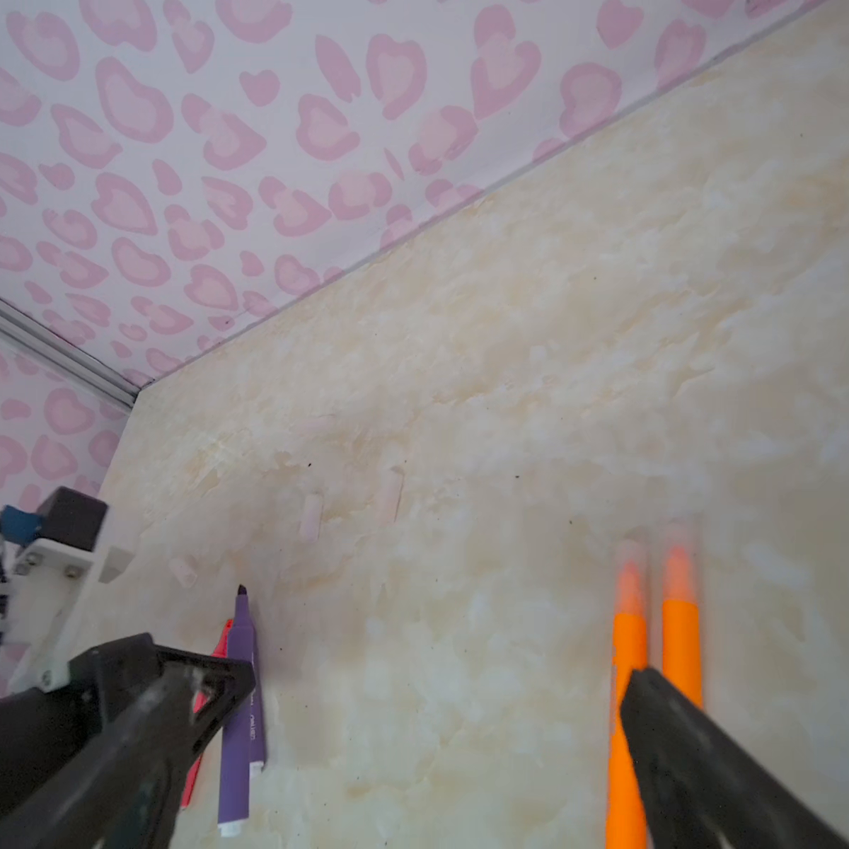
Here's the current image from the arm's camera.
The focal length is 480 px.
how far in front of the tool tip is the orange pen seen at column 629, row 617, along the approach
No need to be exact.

4in along the approach axis.

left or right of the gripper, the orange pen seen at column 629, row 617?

Right, no doubt.

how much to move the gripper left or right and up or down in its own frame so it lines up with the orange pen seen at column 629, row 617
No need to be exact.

You'd move 4in to the right and 4in down.

